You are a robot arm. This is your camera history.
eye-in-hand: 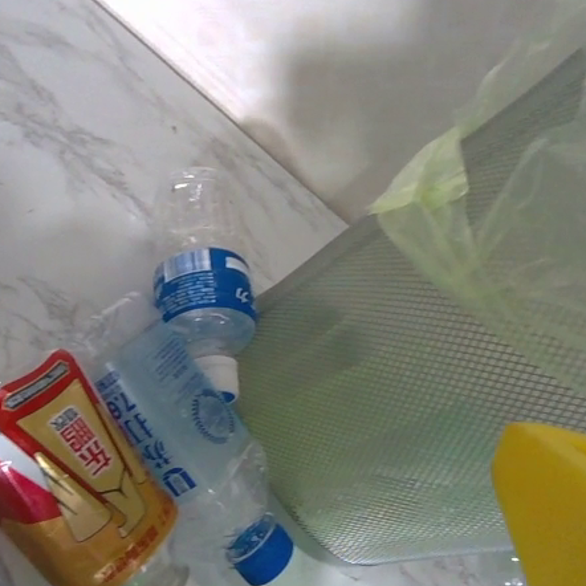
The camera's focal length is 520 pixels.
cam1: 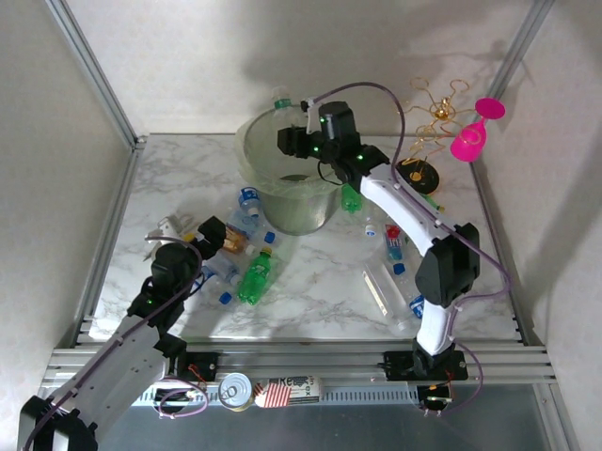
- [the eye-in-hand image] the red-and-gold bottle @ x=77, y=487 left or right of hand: left
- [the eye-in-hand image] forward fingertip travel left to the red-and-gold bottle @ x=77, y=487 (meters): 0.065
